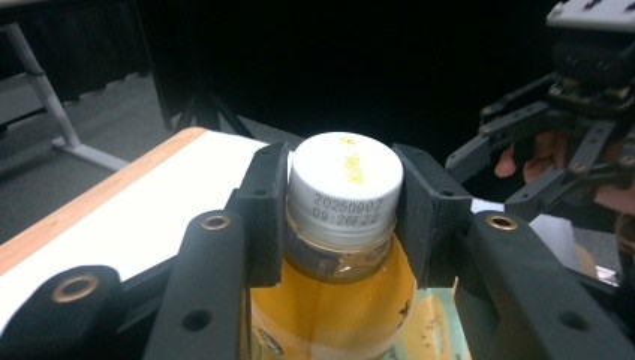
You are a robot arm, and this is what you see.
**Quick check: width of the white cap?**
30 mm

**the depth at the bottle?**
92 mm

